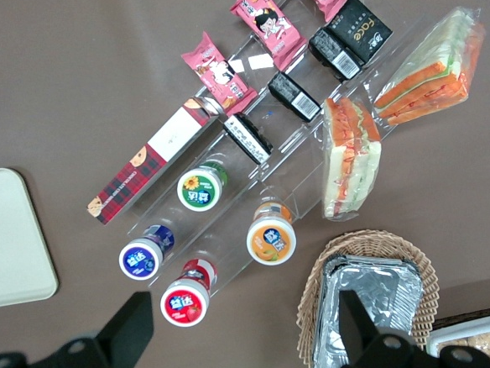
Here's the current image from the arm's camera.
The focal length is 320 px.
Input: How much do the fingers need to go left or right to get in line with the wicker basket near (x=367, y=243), in centimetres?
Output: 17.4 centimetres to the right
Input: Along the gripper's forward direction, how far do the fingertips have left to the wicker basket, in centimetres?
Output: 38.4 centimetres
